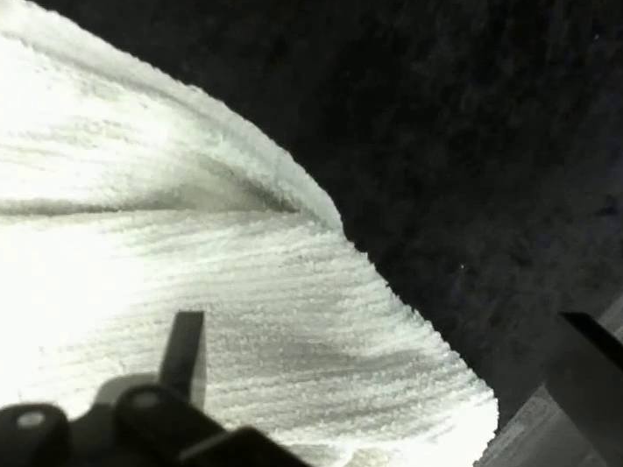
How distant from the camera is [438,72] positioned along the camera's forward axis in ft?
0.744

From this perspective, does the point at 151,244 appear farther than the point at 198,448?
Yes

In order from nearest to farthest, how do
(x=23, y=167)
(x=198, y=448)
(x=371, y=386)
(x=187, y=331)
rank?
1. (x=198, y=448)
2. (x=187, y=331)
3. (x=23, y=167)
4. (x=371, y=386)

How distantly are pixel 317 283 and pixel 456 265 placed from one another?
0.070m

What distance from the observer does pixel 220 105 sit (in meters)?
0.212

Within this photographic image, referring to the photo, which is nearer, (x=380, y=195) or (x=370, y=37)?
(x=370, y=37)

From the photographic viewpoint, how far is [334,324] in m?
0.236

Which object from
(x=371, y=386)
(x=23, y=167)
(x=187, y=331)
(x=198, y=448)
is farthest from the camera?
(x=371, y=386)

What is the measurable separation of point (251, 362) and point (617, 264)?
0.555 feet

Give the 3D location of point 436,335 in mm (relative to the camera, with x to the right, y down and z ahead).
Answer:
(48, 39, 251)

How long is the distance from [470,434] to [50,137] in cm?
18.7

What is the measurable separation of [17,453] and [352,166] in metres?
0.166

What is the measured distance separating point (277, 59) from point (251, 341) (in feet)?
0.320

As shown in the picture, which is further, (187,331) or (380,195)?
(380,195)

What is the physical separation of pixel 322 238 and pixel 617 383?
0.116 m

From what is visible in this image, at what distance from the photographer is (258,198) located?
228mm

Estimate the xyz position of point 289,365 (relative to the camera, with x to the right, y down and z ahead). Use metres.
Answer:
(-0.008, 0.047, 0.228)

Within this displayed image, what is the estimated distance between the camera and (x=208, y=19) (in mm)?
201

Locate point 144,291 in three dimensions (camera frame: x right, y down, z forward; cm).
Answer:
(-6.0, 2.1, 22.4)

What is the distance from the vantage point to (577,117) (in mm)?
249

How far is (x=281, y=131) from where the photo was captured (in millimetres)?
225

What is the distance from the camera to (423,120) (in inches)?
9.23

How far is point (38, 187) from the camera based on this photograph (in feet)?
0.681
